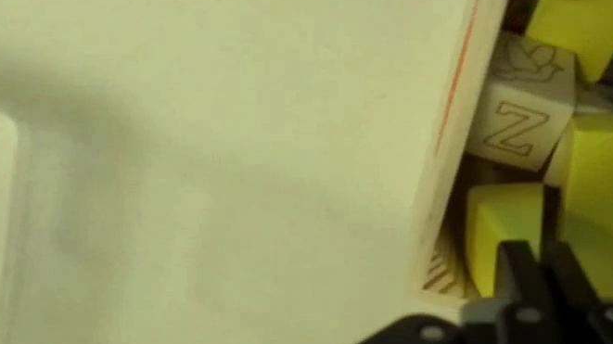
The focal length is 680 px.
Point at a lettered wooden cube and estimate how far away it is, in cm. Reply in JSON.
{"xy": [529, 92], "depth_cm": 19.4}
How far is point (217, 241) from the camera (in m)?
0.276
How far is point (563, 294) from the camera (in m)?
0.142
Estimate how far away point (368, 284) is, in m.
0.282
